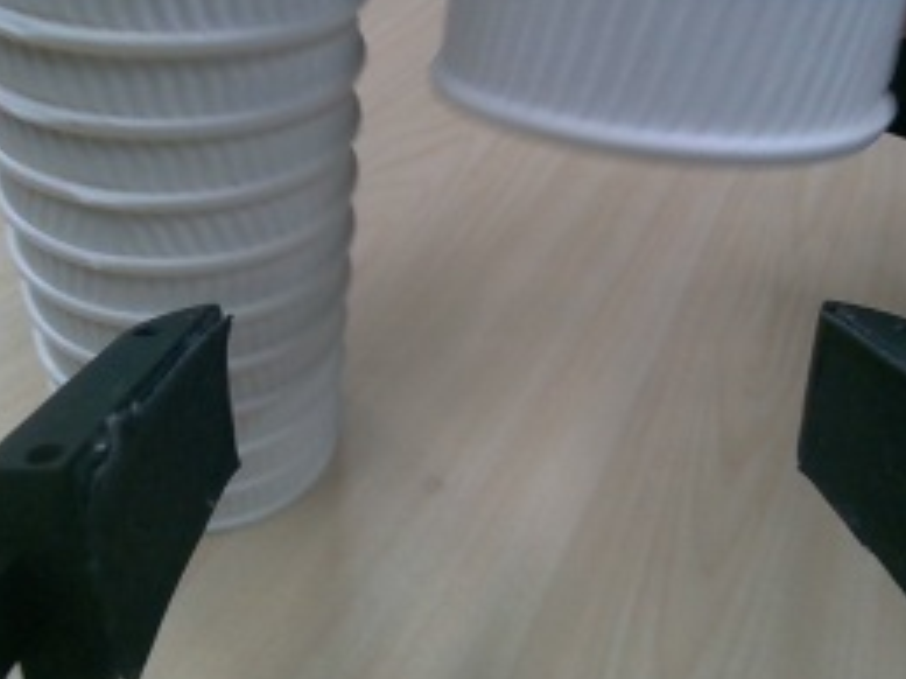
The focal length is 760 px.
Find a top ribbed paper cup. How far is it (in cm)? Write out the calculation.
Position in the image: (676, 8)
Edge pixels: (449, 19), (904, 19)
Span in the image = 904 - 449 = 455 px
Actual span ~ 6.5 cm
Depth = focal length * actual span / span in the image = 760 * 6.5 / 455 = 10.9 cm
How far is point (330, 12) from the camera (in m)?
0.134
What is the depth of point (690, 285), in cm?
32.1
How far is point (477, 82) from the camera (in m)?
0.117
